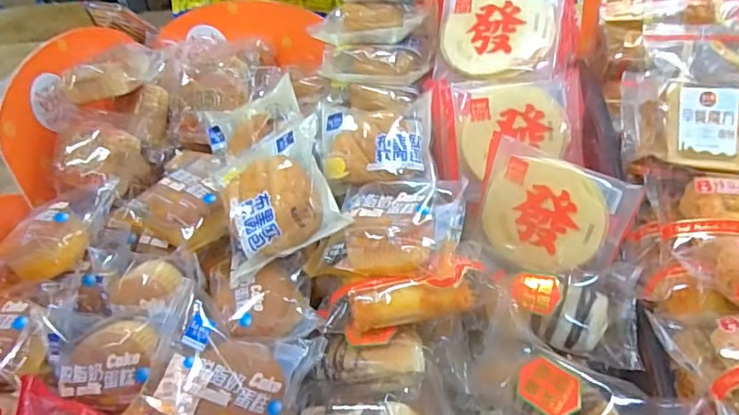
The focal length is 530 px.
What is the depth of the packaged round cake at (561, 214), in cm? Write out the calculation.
Opposite edges: (483, 190), (621, 241)
True span ≈ 13.6 cm
Apparent span = √((621 - 483)² + (241 - 190)²) = 147 px
Depth = focal length · true span / apparent span = 530 · 13.6 / 147 = 49.0 cm
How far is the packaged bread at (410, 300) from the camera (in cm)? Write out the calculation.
Opposite edges: (327, 312), (492, 281)
True span ≈ 14.0 cm
Apparent span = √((492 - 327)² + (312 - 281)²) = 168 px
Depth = focal length · true span / apparent span = 530 · 14.0 / 168 = 44.2 cm
